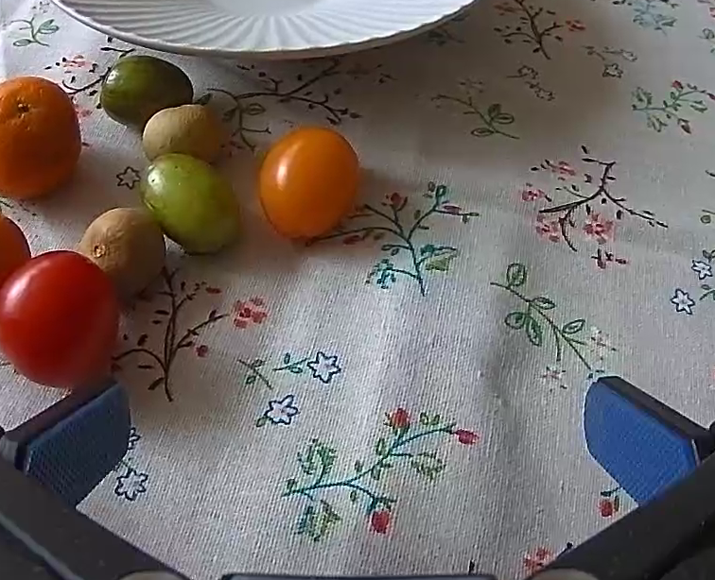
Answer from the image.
Q: the depth at pixel (588, 354)?
A: 21.0 centimeters
Q: Tell me how much more distant pixel (552, 79) is than pixel (329, 241).
A: 5.5 centimeters
Q: I want to know how far pixel (588, 354) is from pixel (26, 374).
A: 16.4 centimeters
Q: From where this photo was taken, how far away is pixel (365, 247)?
A: 22.3 centimeters
